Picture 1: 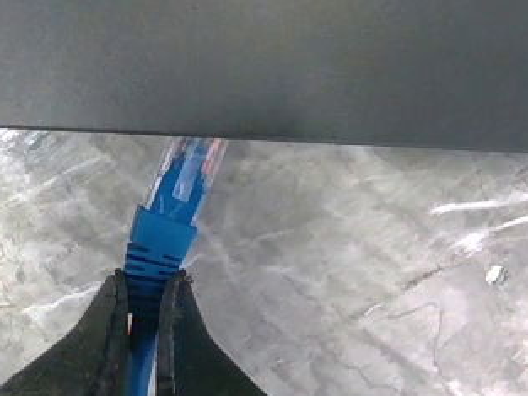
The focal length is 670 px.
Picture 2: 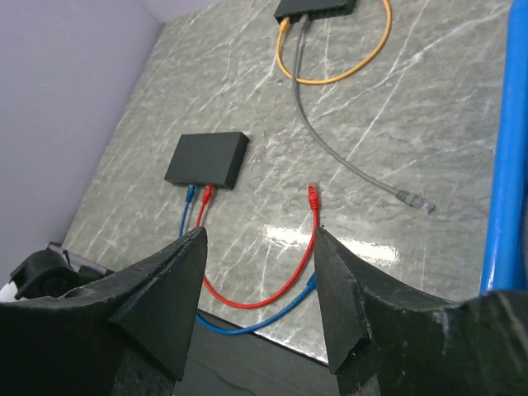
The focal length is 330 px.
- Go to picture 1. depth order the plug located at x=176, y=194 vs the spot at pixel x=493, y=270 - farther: The spot at pixel x=493, y=270.
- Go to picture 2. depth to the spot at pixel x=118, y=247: 0.66 m.
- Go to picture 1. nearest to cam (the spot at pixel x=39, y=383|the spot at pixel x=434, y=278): The spot at pixel x=39, y=383.
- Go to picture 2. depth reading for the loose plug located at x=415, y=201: 0.38 m.
